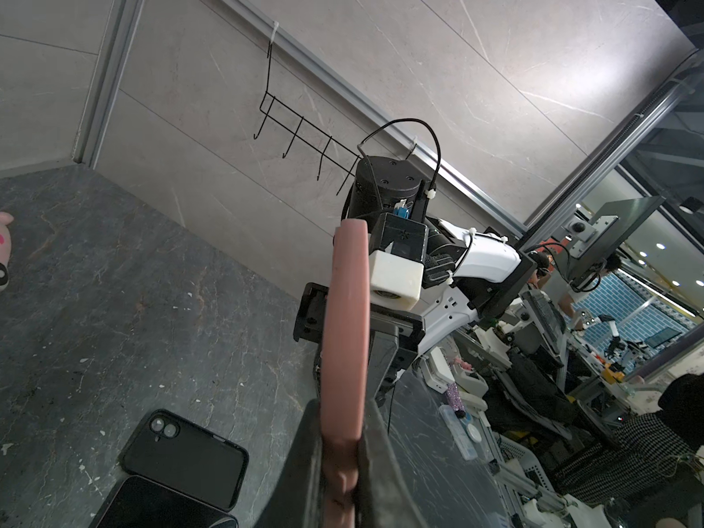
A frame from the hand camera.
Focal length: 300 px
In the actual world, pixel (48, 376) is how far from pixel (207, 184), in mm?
Best guess: 502 mm.
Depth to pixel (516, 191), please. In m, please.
About 0.725 m.
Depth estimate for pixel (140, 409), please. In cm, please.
Somewhere near 40.2 cm.
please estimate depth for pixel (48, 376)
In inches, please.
14.3 in.
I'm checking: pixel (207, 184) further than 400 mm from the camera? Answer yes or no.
Yes.
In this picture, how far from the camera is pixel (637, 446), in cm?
It's about 190.8 cm away.
